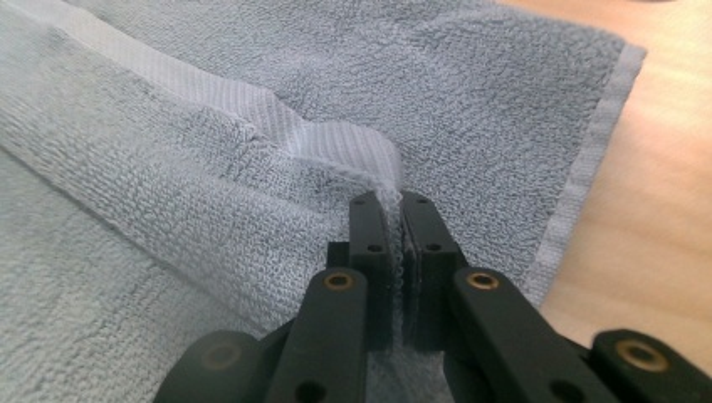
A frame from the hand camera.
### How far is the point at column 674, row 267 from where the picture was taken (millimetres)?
119 millimetres.

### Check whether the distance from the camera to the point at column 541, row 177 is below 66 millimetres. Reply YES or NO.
NO.

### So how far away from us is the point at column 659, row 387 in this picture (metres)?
0.048 metres.

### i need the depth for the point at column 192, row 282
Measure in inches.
4.3 inches.

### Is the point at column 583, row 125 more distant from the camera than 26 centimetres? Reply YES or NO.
NO.

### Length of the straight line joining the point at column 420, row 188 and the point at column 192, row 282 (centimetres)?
7.8 centimetres.

